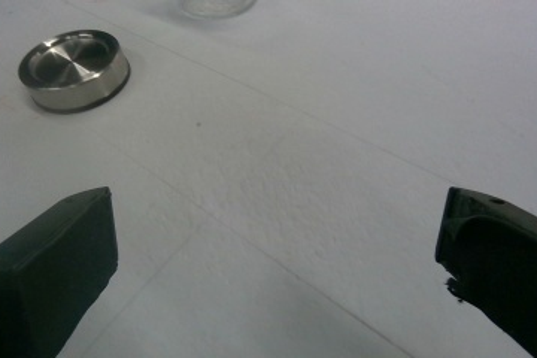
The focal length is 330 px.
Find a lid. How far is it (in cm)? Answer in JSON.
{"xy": [73, 69], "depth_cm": 22.4}
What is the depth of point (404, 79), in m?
0.224
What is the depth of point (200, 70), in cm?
24.3
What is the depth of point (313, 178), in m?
0.182
